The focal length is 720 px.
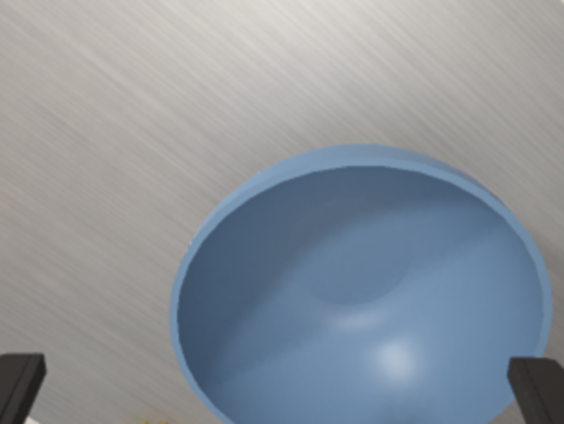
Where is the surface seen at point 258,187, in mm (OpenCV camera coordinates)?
(-7, -8, 229)

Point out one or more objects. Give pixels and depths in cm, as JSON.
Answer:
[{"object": "bowl", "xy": [358, 305], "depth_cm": 31.2}]

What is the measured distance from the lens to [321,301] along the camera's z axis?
0.311 m

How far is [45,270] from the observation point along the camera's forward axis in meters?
0.311

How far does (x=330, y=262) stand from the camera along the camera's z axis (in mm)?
301

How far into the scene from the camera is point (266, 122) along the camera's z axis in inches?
10.82

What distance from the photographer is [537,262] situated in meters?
0.241

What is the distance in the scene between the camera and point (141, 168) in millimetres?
286

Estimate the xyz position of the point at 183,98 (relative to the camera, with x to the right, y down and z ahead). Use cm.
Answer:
(-3.8, -4.3, 27.1)

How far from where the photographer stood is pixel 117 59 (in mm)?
263

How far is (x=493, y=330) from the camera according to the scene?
11.20 inches
